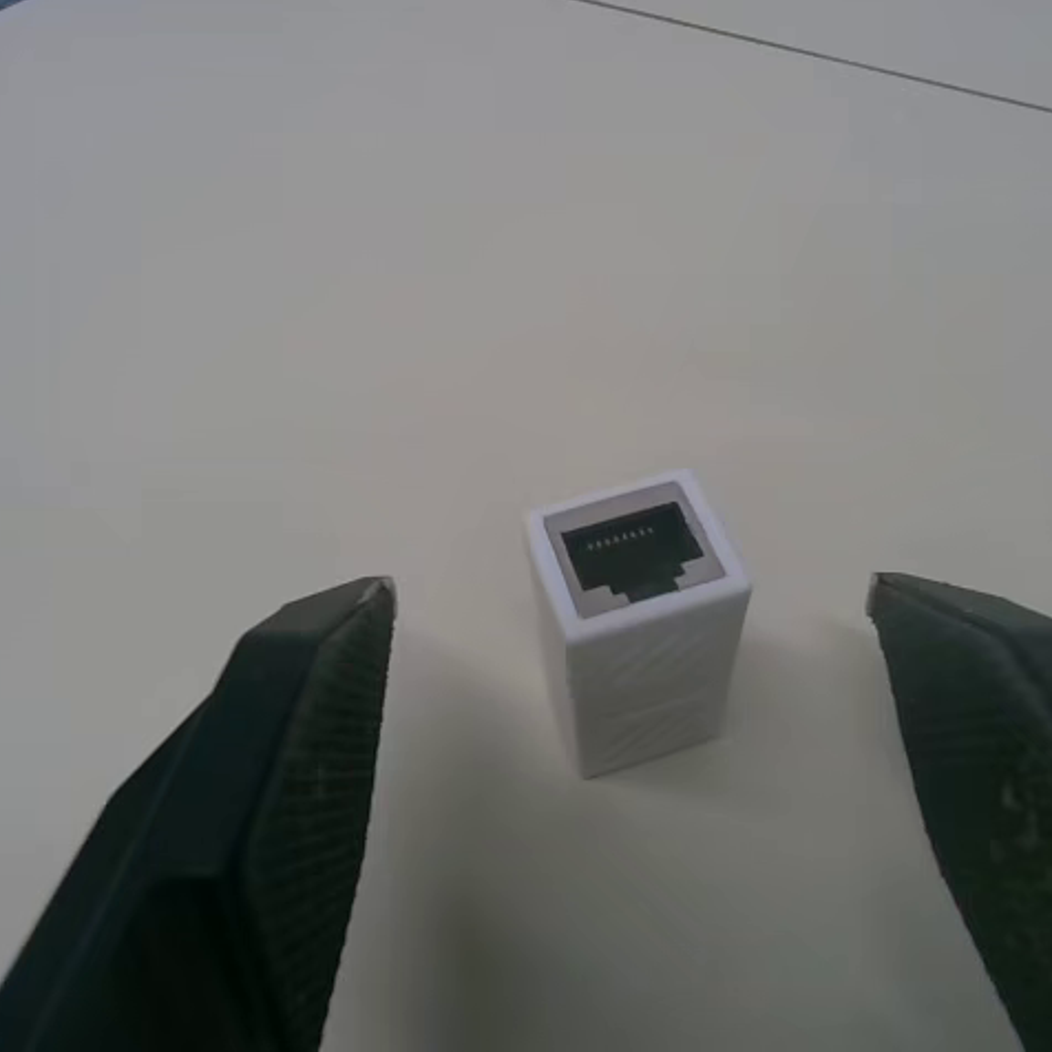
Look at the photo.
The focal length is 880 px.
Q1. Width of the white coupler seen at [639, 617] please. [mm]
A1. 20 millimeters

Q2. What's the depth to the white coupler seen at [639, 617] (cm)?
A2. 8.7 centimeters

